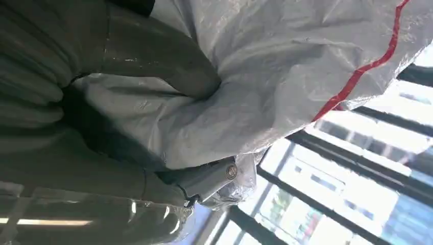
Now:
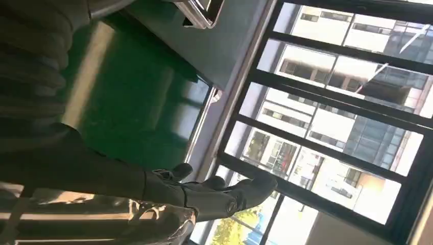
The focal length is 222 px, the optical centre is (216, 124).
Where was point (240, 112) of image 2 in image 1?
[262, 167]
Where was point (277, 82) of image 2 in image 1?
[307, 140]
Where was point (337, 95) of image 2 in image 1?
[375, 166]
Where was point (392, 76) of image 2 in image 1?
out of view
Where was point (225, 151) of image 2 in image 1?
[239, 206]
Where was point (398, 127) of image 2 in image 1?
out of view
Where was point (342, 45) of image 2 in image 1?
[385, 112]
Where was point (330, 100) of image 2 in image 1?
[365, 171]
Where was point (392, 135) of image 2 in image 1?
out of view
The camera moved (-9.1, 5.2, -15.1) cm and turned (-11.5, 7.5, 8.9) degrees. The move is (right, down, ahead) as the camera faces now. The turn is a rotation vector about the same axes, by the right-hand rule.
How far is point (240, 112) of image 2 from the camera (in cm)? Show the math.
Same point in image 1: (262, 167)
Lens distortion: small
Corrected for the turn = (262, 167) rotated by (11.5, -7.5, -8.9) degrees = (234, 117)
Parallax in x = 234 - 240 = -6 px, too small to triangulate
Depth ≈ 305.6 cm
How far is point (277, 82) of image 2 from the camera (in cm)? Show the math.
Same point in image 1: (307, 140)
Lens distortion: small
Corrected for the turn = (307, 140) rotated by (11.5, -7.5, -8.9) degrees = (273, 84)
Parallax in x = 273 - 277 = -4 px, too small to triangulate
Depth ≈ 299.0 cm
